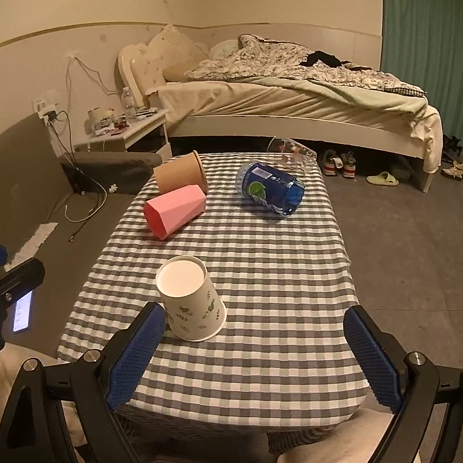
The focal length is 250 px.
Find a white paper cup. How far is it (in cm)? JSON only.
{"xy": [196, 313], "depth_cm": 23.3}
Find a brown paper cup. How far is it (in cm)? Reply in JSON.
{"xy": [183, 171], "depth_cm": 41.4}
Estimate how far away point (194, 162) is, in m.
0.42
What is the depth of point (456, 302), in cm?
79.5
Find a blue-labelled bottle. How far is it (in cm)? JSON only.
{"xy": [271, 187], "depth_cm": 39.1}
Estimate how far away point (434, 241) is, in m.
1.08
